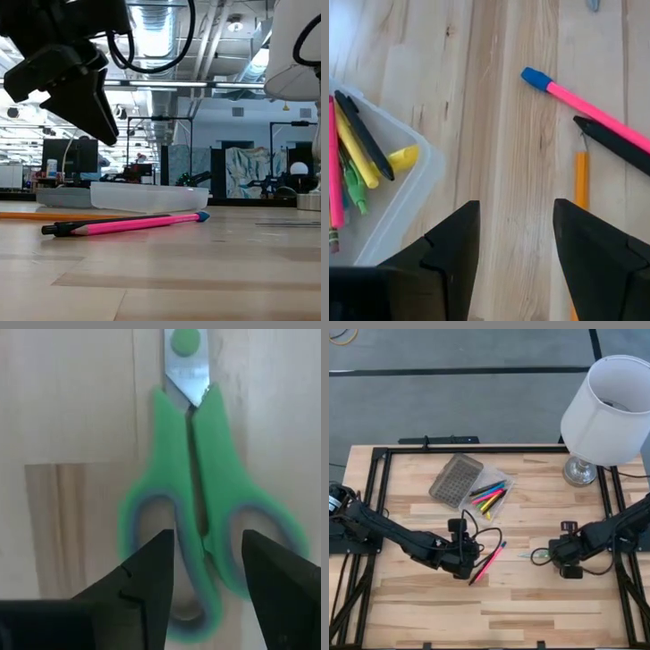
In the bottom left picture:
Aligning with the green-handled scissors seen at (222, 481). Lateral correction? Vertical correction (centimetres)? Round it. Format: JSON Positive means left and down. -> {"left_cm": -1, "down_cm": -2}
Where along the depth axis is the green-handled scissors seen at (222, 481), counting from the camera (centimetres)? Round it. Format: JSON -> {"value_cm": 12}
